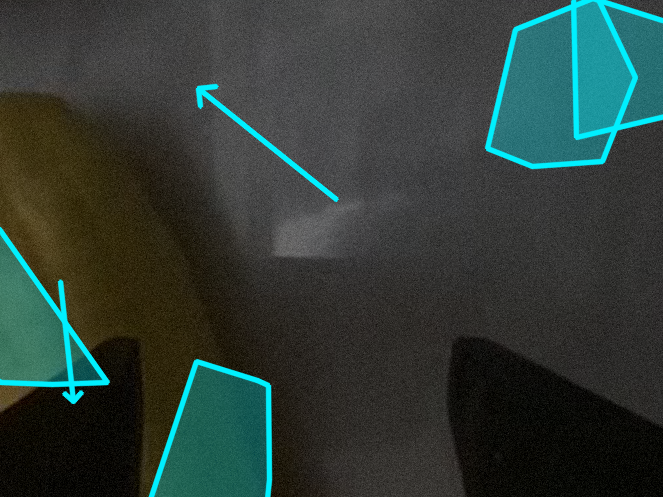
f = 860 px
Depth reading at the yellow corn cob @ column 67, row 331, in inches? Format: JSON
{"estimate_in": 5.0}
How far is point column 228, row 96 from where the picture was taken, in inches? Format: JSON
{"estimate_in": 6.1}
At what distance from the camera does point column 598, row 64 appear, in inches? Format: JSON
{"estimate_in": 5.6}
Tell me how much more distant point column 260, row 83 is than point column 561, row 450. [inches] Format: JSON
{"estimate_in": 2.9}
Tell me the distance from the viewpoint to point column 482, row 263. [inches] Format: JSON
{"estimate_in": 5.8}
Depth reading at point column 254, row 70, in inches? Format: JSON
{"estimate_in": 6.1}
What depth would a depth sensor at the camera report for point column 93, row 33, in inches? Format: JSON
{"estimate_in": 6.3}
